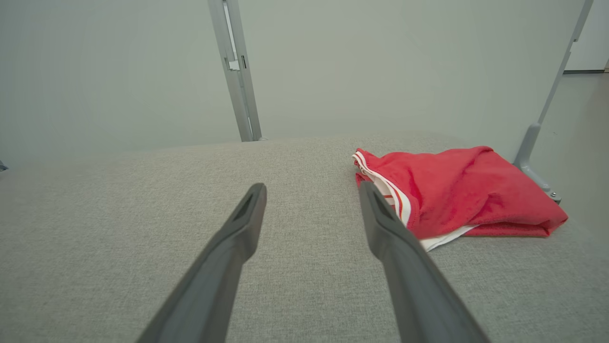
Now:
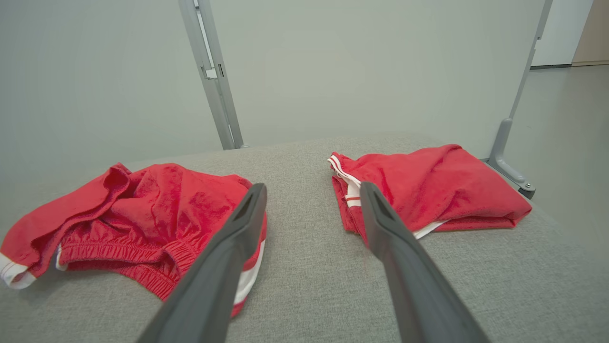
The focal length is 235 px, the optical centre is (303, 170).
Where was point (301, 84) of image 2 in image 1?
[323, 78]
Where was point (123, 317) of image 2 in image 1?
[146, 301]
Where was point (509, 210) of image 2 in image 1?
[545, 218]
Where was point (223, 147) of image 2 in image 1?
[242, 139]
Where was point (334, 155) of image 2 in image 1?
[359, 151]
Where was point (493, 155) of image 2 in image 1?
[518, 161]
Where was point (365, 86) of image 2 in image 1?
[388, 84]
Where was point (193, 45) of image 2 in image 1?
[218, 36]
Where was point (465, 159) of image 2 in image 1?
[497, 163]
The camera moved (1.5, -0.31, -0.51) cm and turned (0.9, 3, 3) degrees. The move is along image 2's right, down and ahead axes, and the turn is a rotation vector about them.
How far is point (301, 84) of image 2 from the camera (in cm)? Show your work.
Same point in image 1: (323, 78)
Lens distortion: small
Corrected for the turn = (323, 78) rotated by (-0.9, -3, -3) degrees = (306, 82)
Shift in x = 306 − 301 = 5 px, too small to triangulate
Estimated depth ≈ 73.2 cm
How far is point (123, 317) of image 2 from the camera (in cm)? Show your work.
Same point in image 1: (146, 301)
Lens distortion: too large to triangulate
Estimated depth ≈ 19.7 cm
